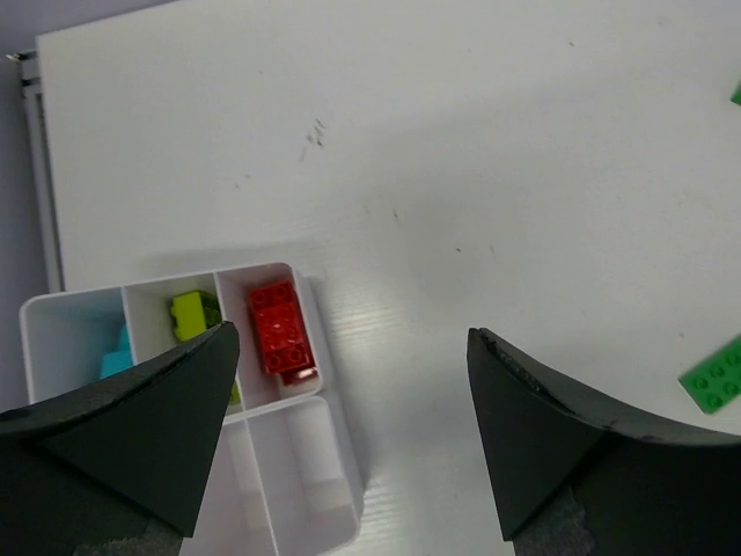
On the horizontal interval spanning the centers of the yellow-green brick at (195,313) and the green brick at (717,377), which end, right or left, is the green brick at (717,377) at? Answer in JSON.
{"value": "right"}

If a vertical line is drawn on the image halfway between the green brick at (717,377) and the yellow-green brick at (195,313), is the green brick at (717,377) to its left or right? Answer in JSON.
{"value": "right"}

